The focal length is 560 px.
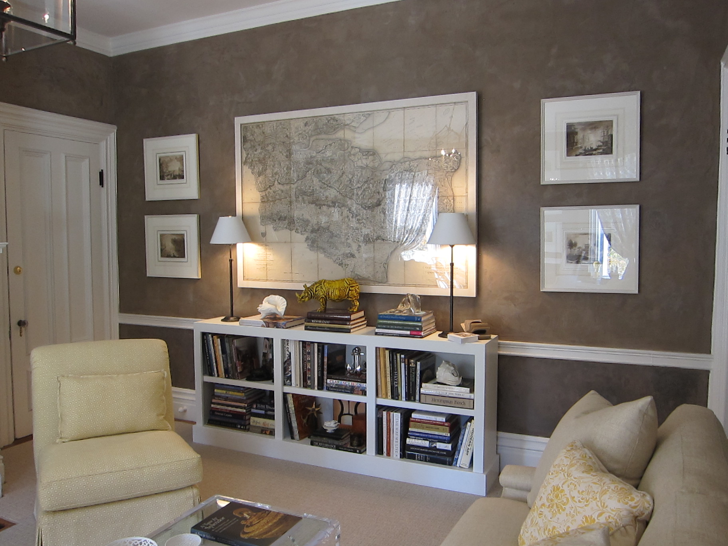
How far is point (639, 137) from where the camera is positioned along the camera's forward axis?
2.99 m

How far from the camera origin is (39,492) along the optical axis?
231cm

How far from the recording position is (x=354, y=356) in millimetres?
3596

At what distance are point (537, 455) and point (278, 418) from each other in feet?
5.31

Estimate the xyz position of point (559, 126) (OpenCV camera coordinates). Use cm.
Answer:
(110, -82, 315)

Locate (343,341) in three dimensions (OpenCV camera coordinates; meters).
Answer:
(-0.13, 0.41, 3.39)

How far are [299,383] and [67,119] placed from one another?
265 cm

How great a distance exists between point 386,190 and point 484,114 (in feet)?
2.46

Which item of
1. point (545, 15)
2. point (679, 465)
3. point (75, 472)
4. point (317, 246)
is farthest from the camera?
point (317, 246)

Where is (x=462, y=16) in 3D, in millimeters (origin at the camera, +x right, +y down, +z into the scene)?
(586, -1525, 3338)

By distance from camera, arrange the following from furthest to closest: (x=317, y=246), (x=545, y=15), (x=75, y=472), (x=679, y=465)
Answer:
(x=317, y=246)
(x=545, y=15)
(x=75, y=472)
(x=679, y=465)

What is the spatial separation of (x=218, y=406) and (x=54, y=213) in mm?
1908

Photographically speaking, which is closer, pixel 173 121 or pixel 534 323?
pixel 534 323

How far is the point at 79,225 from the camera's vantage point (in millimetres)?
4352

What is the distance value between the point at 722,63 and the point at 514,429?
225 centimetres

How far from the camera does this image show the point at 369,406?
3346 millimetres

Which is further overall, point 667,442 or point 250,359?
point 250,359

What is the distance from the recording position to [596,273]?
3.12 meters

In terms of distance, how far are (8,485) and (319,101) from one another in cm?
300

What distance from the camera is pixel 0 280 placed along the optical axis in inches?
151

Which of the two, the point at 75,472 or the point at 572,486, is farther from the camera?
the point at 75,472

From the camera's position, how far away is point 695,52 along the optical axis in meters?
2.88

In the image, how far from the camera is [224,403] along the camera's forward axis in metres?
3.86
